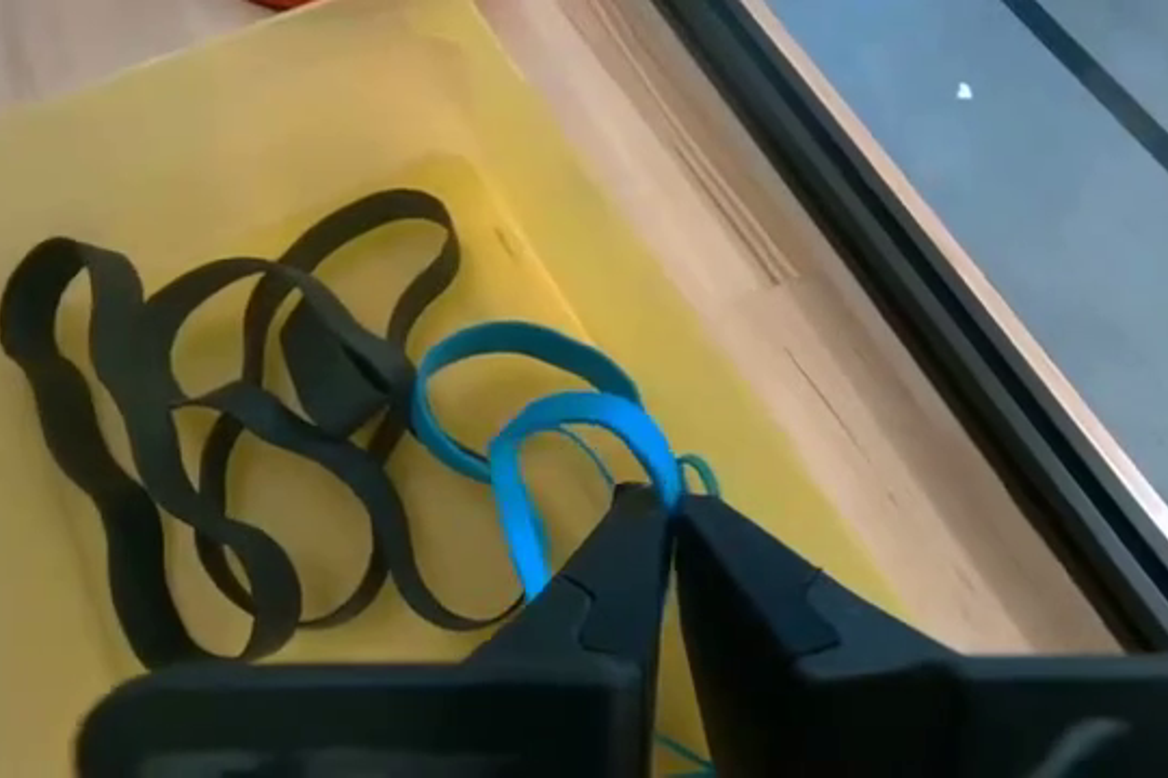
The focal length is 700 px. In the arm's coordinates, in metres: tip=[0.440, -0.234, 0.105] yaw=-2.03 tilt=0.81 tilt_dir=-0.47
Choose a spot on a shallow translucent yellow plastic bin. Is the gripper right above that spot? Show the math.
Shallow translucent yellow plastic bin: at (362, 98)
Where the gripper would land: (644, 613)
Gap right in the image ≈ -0.105 m
Gap up in the image ≈ 0.190 m
Image right, in the arm's axes = (cos(yaw), sin(yaw)) = (cos(-2.03), sin(-2.03)) = (-0.443, -0.896)
Image up, in the arm's axes = (-sin(yaw), cos(yaw)) = (0.896, -0.443)
Move = gap right * image right + gap up * image up = -0.105 * (-0.443, -0.896) + 0.190 * (0.896, -0.443) = (0.217, 0.010) m
Target = tip + move = (0.440, -0.234) + (0.217, 0.010) = (0.657, -0.224) m
Distance to move = sqrt(0.217^2 + 0.010^2) = 0.217 m
Lined up (within 0.02 m)? 0.217 >= 0.02, so no
